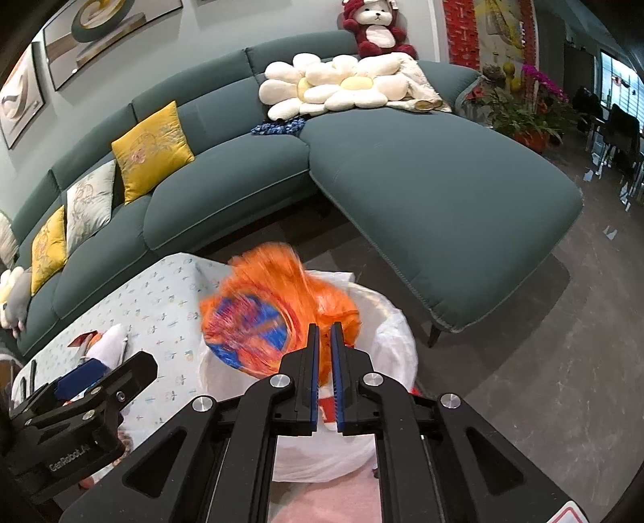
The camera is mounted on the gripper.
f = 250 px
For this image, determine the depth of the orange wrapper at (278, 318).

about 14.6 centimetres

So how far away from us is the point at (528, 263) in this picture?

about 40.5 centimetres

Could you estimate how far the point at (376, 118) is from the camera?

about 82.4 centimetres

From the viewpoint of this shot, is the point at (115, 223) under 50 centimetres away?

no

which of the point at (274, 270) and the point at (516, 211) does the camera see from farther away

the point at (516, 211)

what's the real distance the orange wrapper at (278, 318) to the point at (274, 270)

about 3.1 centimetres

